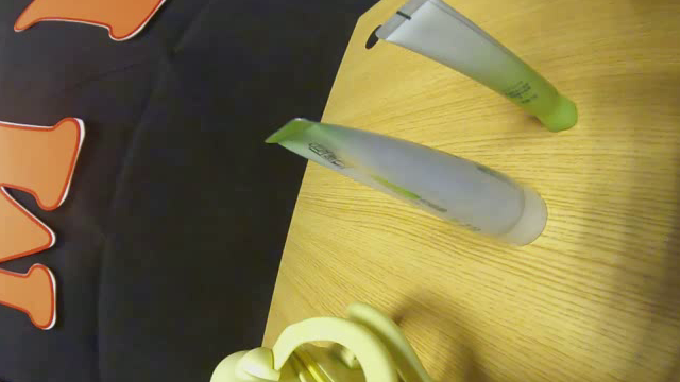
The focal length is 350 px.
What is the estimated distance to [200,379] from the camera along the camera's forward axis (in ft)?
1.704

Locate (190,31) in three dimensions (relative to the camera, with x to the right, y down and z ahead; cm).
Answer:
(-25.7, -32.9, 48.7)

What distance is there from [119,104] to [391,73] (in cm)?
42.4

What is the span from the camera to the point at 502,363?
0.173 m

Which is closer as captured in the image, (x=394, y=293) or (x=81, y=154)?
(x=394, y=293)

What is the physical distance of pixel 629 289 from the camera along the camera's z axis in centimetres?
12.2

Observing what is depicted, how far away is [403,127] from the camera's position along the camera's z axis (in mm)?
383

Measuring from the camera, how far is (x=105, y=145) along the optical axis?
443 millimetres

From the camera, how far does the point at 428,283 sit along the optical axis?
0.269 metres

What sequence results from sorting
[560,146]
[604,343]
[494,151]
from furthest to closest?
[494,151] → [560,146] → [604,343]

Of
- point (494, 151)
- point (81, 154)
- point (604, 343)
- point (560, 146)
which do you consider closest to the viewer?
point (604, 343)

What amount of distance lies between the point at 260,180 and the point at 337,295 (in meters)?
0.279

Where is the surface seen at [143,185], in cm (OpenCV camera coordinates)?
(-31.5, -2.3, 48.1)

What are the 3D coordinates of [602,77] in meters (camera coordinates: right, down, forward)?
(0.177, -0.101, 0.169)

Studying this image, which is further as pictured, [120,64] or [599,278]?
[120,64]

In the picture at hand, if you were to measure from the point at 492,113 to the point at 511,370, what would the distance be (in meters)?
0.228

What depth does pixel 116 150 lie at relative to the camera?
0.453 meters

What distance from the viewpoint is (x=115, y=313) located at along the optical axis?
0.448m

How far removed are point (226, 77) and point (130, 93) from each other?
16.8 cm

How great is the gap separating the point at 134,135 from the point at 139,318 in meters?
0.351

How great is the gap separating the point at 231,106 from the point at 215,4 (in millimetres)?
235

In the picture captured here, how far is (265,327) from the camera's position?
601 millimetres

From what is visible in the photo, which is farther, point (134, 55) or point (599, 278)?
point (134, 55)
